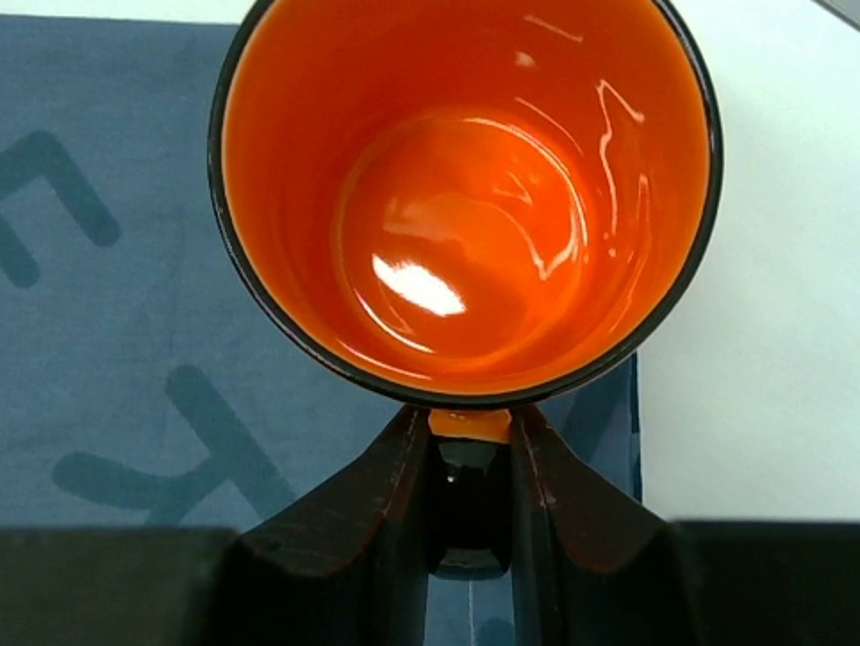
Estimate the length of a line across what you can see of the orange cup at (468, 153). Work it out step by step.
Real span ~ 8.0 cm
Opposite edges: (220, 153), (709, 153)
Apparent span = 709 - 220 = 489 px
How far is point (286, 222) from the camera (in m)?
0.13
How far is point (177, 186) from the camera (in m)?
0.19
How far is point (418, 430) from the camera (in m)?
0.12
